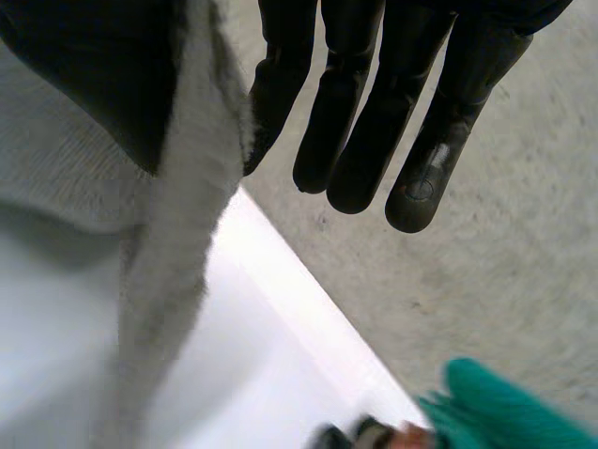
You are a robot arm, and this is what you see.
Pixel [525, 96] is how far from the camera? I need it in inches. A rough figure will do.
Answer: 20 inches.
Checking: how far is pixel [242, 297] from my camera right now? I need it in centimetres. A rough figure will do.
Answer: 44 centimetres.
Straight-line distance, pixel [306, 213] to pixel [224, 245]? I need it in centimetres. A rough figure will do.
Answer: 20 centimetres.
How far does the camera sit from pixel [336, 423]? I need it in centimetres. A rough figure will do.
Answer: 41 centimetres.
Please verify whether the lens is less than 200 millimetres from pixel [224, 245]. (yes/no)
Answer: No.
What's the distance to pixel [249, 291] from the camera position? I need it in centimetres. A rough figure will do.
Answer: 46 centimetres.
